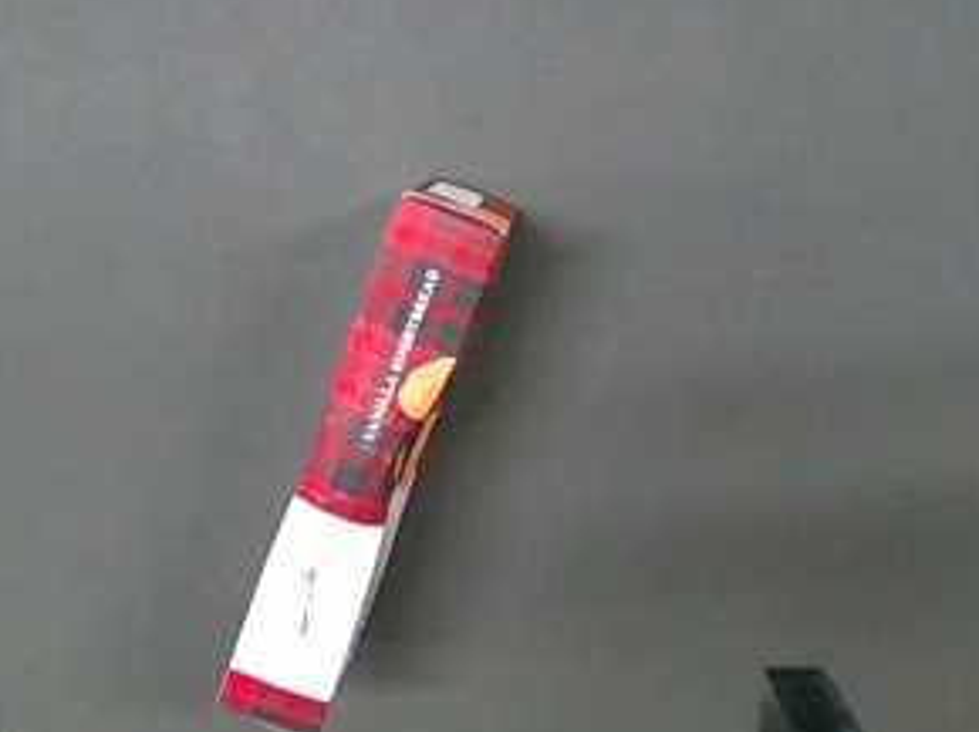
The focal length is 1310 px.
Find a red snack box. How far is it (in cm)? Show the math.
Location: (443, 244)
Edges: (263, 719), (465, 189)
Apparent size = √((465 - 263)² + (719 - 189)²) = 567 px
Physical size ≈ 22.2 cm
Depth = focal length · physical size / apparent size = 1310 · 22.2 / 567 = 51.3 cm
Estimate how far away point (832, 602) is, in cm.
57.1
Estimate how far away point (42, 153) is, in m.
0.563
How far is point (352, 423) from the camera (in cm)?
48.7
